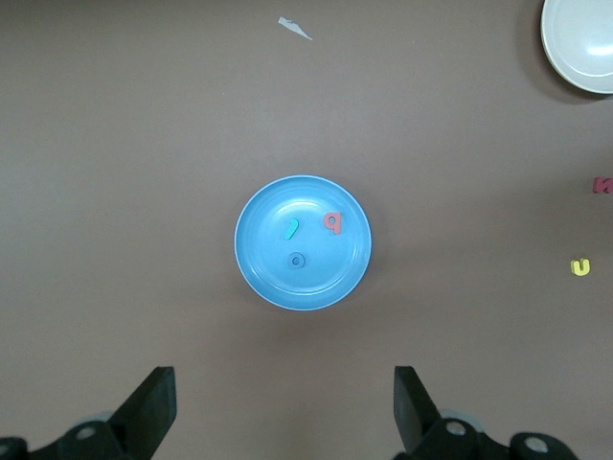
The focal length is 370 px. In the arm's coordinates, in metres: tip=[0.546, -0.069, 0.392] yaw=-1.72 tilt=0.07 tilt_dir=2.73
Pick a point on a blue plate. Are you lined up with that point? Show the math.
Blue plate: at (303, 241)
Where the gripper would land: (307, 236)
Offset right in the image ≈ -0.006 m
Offset up in the image ≈ -0.009 m
Image right, in the arm's axes = (cos(yaw), sin(yaw)) = (cos(-1.72), sin(-1.72)) = (-0.149, -0.989)
Image up, in the arm's axes = (-sin(yaw), cos(yaw)) = (0.989, -0.149)
Move = offset right * image right + offset up * image up = -0.006 * (-0.149, -0.989) + (-0.009) * (0.989, -0.149) = (-0.008, 0.007) m
Goal = tip + move = (0.546, -0.069) + (-0.008, 0.007) = (0.538, -0.062) m
Distance to move = sqrt((-0.008)^2 + 0.007^2) = 0.011 m
Lined up (within 0.02 m)? 0.011 < 0.02, so yes
